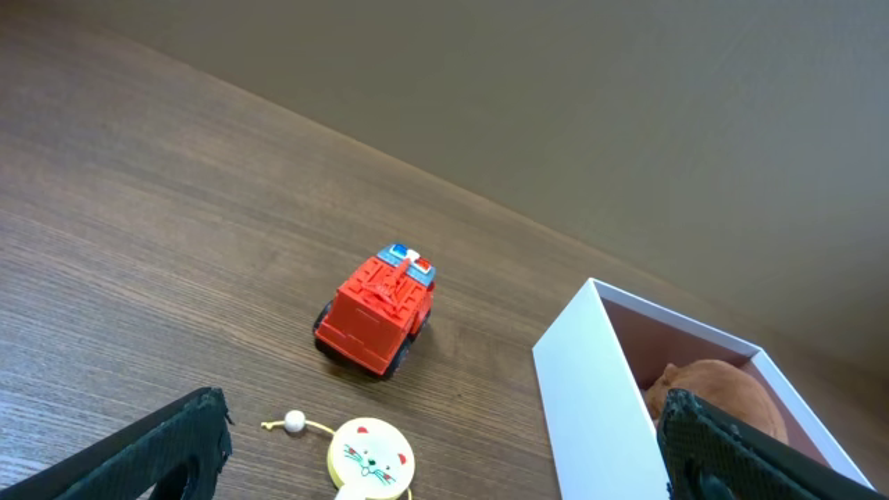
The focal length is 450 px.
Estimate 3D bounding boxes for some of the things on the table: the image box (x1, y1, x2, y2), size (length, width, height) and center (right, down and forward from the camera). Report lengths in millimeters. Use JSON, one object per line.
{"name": "red toy truck", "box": [313, 243, 436, 378], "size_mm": [64, 57, 69], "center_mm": [-44, 47, 305]}

